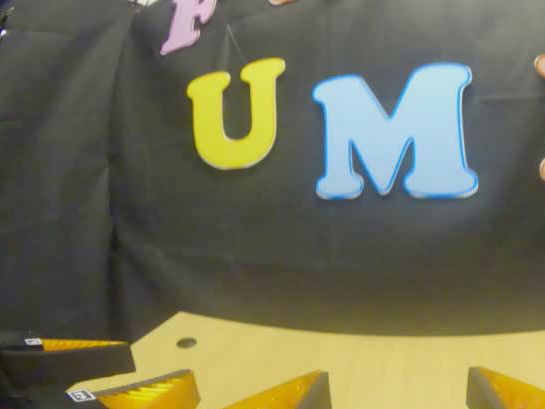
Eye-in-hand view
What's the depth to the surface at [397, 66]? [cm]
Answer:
59.3 cm
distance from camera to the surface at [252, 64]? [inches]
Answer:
31.4 in
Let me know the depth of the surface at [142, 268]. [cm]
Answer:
102.6 cm
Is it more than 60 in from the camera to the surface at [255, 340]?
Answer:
nope
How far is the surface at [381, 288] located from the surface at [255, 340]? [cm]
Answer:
34.6 cm
